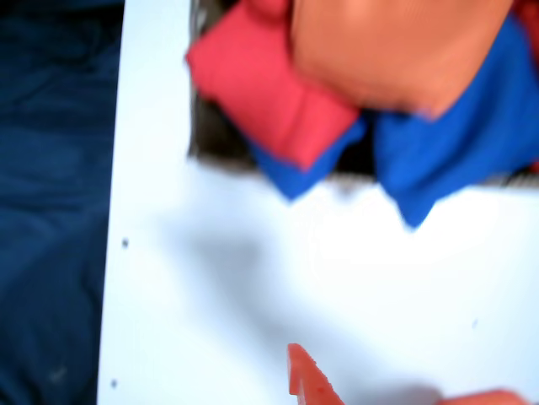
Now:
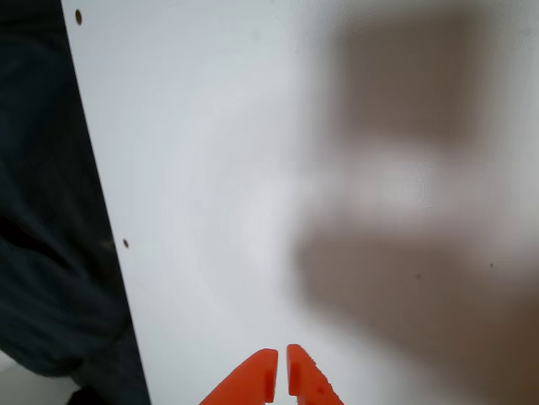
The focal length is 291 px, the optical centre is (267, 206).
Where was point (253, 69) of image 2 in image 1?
[256, 270]
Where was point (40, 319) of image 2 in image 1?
out of view
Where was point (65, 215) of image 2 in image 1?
[40, 319]
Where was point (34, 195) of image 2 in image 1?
[14, 303]
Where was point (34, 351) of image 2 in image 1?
out of view
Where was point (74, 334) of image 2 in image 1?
out of view
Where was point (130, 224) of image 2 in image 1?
[147, 332]
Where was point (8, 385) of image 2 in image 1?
out of view
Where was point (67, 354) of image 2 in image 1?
out of view
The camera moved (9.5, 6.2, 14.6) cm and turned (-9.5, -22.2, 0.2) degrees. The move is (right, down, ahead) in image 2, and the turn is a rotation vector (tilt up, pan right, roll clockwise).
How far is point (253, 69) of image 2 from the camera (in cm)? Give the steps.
In image 1: (256, 270)
Lens distortion: small
With the camera's turn undone = (256, 270) rotated by (9.5, 22.2, -0.2) degrees = (372, 222)
Parallax in y = 222 - 69 = 153 px
Pixels from centre = 222 - 206 = 16 px
Depth = (focal length * move down - pixels from centre * move ahead) / parallax = (291 * 6.2 - 16 * 14.6) / 153 = (1804.2 - 233.6) / 153 = 1570.6 / 153 = 10.3 cm
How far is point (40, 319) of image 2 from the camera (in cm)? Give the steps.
In image 1: out of view, so can't triangulate
Depth by eye: about 40.1 cm
